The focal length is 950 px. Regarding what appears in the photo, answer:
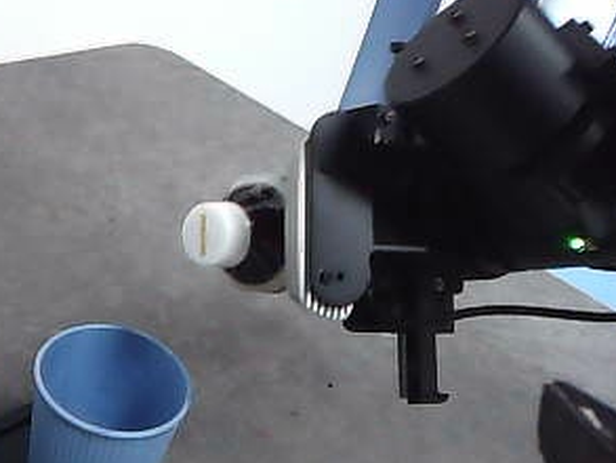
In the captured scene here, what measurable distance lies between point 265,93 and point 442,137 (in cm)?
122.6

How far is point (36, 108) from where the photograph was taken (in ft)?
3.21

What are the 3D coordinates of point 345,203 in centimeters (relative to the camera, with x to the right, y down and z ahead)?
(1.5, -1.2, 38.8)

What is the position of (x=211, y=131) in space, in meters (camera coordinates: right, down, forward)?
(-0.109, -0.113, 1.072)

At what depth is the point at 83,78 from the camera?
108.0cm

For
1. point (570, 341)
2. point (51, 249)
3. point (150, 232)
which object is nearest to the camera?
point (51, 249)

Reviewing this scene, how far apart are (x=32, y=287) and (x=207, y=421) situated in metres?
0.18

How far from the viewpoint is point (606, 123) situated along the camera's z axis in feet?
1.23

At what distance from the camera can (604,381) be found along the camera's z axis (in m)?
0.90

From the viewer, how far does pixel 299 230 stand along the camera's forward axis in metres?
0.38

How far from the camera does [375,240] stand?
0.40 metres

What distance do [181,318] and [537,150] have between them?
1.453 ft

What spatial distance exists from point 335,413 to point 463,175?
0.38m

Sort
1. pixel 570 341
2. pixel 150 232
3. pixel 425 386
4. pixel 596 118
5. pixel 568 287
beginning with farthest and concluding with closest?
pixel 568 287
pixel 570 341
pixel 150 232
pixel 425 386
pixel 596 118

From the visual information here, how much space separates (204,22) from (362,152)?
981 millimetres

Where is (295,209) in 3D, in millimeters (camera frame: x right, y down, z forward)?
(-5, -9, 383)

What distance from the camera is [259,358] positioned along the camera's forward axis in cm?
74.9

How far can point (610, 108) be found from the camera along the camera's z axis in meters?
0.38

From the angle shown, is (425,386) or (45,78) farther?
(45,78)

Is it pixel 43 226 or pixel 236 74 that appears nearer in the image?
pixel 43 226

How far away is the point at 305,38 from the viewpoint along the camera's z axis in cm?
159.9

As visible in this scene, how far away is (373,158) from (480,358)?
502 millimetres

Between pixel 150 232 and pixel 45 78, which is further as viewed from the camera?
pixel 45 78
